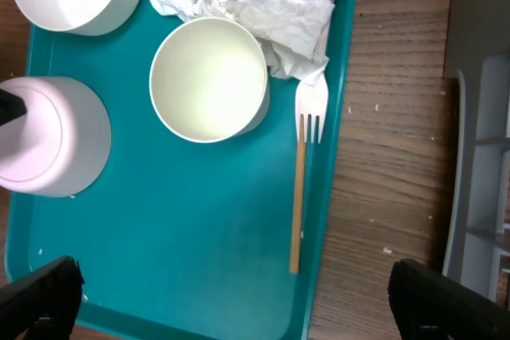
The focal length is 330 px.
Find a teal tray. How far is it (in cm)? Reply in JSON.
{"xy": [172, 232], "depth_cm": 29.9}
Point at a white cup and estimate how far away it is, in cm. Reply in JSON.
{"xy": [82, 3], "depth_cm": 32.0}
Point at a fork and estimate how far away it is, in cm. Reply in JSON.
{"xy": [311, 101], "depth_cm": 25.8}
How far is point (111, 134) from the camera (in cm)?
31.7
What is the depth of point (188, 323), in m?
0.295
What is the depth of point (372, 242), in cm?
26.1
